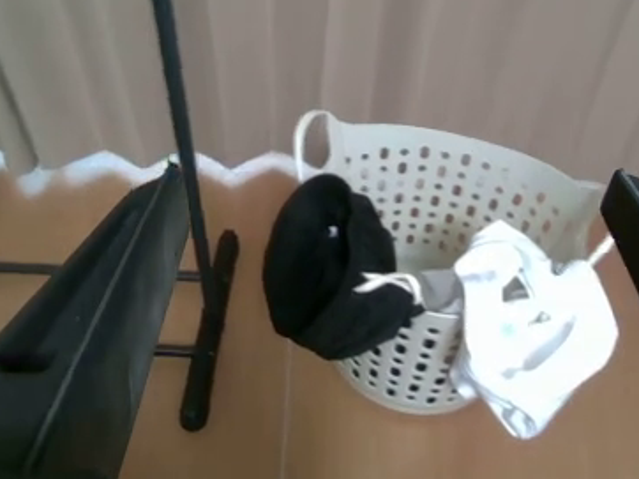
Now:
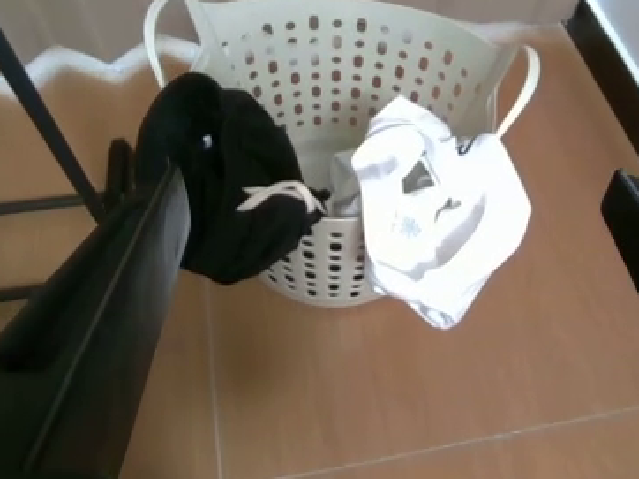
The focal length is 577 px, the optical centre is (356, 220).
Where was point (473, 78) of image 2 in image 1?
[564, 217]
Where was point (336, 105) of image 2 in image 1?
[429, 227]
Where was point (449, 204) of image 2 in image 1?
[539, 318]
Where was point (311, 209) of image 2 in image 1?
[417, 301]
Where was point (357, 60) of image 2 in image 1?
[456, 190]
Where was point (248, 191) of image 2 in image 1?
[366, 276]
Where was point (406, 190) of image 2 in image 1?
[505, 298]
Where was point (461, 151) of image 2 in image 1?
[556, 271]
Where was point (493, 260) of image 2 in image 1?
[580, 373]
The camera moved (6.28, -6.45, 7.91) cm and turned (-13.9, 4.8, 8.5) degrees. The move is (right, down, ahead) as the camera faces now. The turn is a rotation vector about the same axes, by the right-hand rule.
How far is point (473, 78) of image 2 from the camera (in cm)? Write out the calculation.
In image 1: (564, 217)
Lens distortion: small
With the camera's turn undone = (564, 217) rotated by (13.9, -4.8, -8.5) degrees = (504, 48)
Parallax in x = 504 - 473 = 31 px
Pixels from centre = 504 - 356 = 148 px
Depth = (focal length * move right - pixels from centre * move ahead) / parallax = (577 * 6.28 - 148 * 7.91) / 31 = (3623.56 - 1170.68) / 31 = 2452.88 / 31 = 79.1 cm
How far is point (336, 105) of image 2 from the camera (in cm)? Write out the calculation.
In image 1: (429, 227)
Lens distortion: small
With the camera's turn undone = (429, 227) rotated by (13.9, -4.8, -8.5) degrees = (371, 78)
Parallax in x = 371 - 336 = 35 px
Pixels from centre = 371 - 356 = 15 px
Depth = (focal length * move right - pixels from centre * move ahead) / parallax = (577 * 6.28 - 15 * 7.91) / 35 = (3623.56 - 118.65) / 35 = 3504.91 / 35 = 100.1 cm
